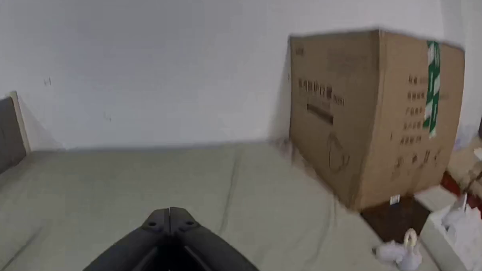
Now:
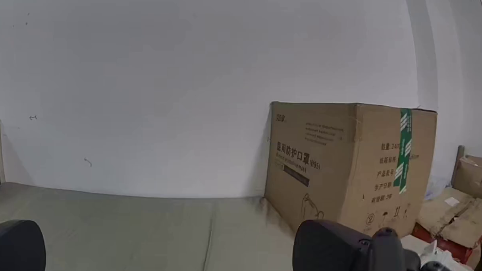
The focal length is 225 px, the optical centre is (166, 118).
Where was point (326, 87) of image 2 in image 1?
[346, 19]
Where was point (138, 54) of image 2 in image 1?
[142, 1]
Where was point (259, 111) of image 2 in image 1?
[277, 49]
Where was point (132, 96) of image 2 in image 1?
[142, 45]
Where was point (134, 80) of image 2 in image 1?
[142, 28]
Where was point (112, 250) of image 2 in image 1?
[133, 202]
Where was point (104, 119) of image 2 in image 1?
[116, 72]
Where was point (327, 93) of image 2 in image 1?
[348, 26]
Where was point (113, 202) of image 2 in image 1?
[135, 154]
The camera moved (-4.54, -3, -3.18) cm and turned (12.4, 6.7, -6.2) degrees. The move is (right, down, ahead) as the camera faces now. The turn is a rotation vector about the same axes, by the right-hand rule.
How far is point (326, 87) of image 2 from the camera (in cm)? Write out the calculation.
In image 1: (346, 19)
Lens distortion: too large to triangulate
Estimated depth ≈ 102.0 cm
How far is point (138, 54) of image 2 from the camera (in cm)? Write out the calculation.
In image 1: (142, 1)
Lens distortion: too large to triangulate
Estimated depth ≈ 107.0 cm
